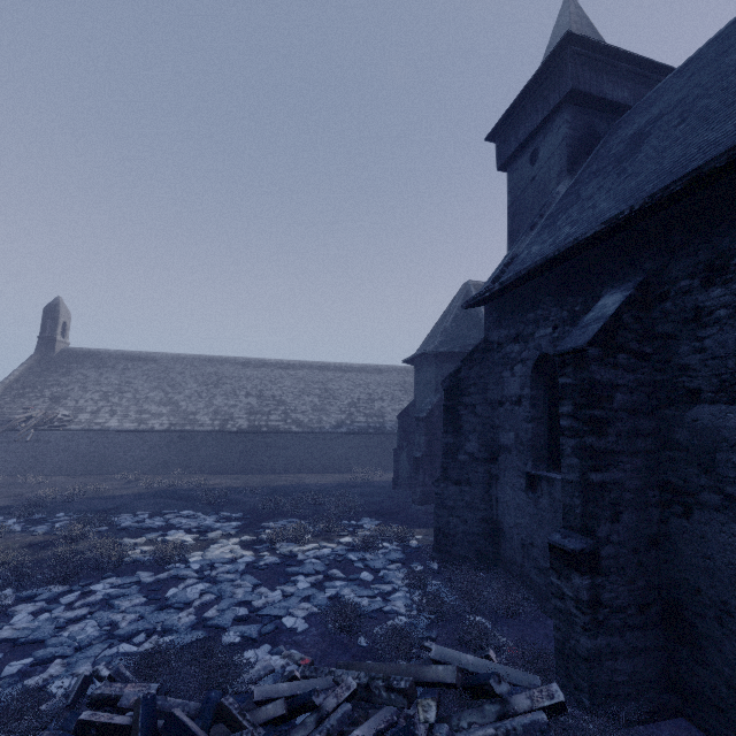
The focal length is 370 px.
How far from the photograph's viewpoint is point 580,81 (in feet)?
36.7

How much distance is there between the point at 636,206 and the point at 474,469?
684 cm

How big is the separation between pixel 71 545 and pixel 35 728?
704 cm

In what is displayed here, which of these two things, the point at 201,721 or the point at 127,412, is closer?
the point at 201,721

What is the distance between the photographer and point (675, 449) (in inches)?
208

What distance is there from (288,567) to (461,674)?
6.00 metres

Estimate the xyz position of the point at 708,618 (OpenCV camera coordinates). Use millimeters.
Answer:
(4408, 3234, 4758)

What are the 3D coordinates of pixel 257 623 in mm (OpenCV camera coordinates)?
(-2120, 4889, 7031)

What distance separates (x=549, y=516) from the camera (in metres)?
7.63

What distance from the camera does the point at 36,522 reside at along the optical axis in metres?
13.1

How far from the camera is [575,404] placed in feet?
18.3

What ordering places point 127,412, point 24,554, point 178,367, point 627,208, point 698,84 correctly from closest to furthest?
point 627,208 < point 698,84 < point 24,554 < point 127,412 < point 178,367

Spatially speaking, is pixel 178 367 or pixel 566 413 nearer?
pixel 566 413

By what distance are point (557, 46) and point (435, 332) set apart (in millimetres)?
12117

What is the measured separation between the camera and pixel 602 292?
6672 mm

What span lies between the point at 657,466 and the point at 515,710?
3789 mm

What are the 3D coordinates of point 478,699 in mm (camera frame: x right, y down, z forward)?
(1436, 4293, 4762)

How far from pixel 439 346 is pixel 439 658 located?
46.7ft

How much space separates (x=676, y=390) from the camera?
5312mm

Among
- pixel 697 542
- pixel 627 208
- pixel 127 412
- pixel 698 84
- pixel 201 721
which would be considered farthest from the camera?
pixel 127 412

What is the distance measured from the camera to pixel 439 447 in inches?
702

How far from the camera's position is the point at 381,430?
2834 cm
